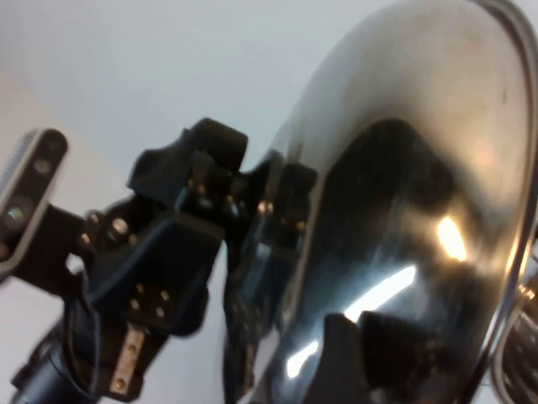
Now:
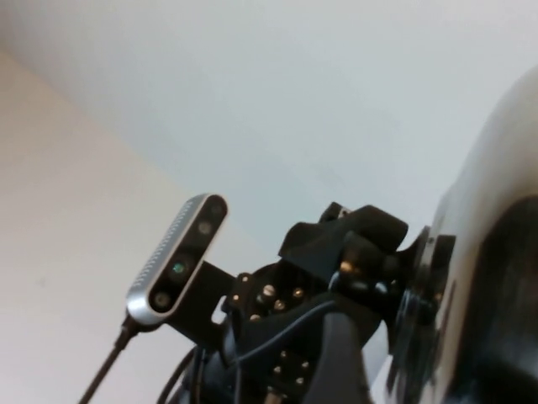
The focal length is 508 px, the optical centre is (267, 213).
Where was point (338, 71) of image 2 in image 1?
[261, 41]
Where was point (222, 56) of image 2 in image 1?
[145, 15]
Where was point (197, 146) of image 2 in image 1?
[119, 111]
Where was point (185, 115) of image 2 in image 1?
[106, 77]
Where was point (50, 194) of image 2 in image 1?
out of view
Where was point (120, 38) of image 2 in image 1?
out of view
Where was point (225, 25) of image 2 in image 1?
out of view
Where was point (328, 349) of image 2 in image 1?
on the gripper
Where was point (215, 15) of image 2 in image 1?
out of view
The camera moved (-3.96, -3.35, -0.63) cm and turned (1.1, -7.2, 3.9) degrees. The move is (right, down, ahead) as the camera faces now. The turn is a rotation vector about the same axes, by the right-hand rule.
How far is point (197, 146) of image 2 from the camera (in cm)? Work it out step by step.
In image 1: (119, 111)
Lens distortion: small
Without the rotation = (119, 111) rotated by (-1.1, 7.2, -3.9) degrees = (181, 132)
Disparity in x = 181 − 197 = -16 px
Pixels from centre = 181 − 267 = -86 px
Depth = (focal length × move right − pixels from centre × move ahead) ÷ disparity = (508 × (-3.96) − (-86) × (-0.63)) ÷ (-16) = (-2011.68 − 54.18) ÷ (-16) = -2065.86 ÷ (-16) = 129.1 cm
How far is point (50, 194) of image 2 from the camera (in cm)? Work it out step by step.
In image 1: out of view, so can't triangulate
Depth by eye ≈ 135.6 cm
